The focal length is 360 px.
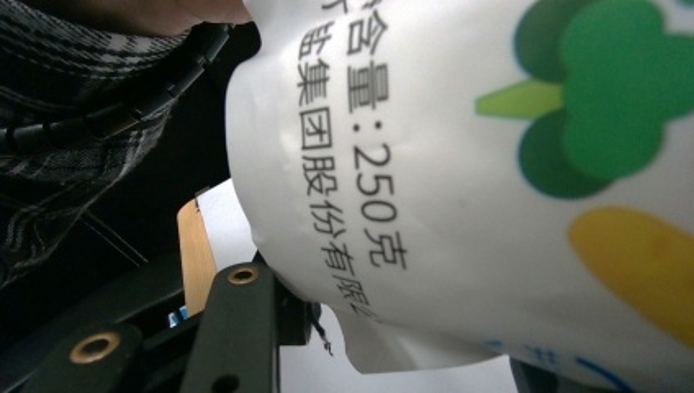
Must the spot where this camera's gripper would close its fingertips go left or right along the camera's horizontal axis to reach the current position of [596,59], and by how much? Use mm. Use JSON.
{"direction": "right", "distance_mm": 19}

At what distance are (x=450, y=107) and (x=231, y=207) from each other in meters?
0.357

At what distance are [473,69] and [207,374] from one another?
6.1 cm

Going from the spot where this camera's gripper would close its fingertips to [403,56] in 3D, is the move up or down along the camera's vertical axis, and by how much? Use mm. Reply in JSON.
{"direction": "up", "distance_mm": 28}

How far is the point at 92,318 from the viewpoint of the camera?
361 mm

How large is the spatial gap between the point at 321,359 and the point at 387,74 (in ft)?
0.576

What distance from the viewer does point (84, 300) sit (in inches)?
15.30

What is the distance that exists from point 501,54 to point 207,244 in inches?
13.96

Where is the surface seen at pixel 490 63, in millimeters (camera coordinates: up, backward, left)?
(17, -45, -18)

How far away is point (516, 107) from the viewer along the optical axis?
0.143 ft

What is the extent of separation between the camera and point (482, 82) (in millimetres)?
46

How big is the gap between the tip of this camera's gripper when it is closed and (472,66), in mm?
71

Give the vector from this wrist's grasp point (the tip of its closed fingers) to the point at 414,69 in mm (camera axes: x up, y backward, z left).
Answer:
(26, 63, -1)

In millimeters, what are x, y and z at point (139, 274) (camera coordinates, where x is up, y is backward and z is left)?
(-85, -392, 228)

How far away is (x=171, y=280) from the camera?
367 mm

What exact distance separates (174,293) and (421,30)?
1.228 ft

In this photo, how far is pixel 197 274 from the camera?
33.3 centimetres

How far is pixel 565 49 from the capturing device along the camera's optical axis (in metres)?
0.040

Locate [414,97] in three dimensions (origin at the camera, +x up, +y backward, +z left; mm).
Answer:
(14, -50, -10)

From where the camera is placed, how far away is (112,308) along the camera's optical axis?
1.193ft

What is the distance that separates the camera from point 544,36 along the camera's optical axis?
0.136 ft
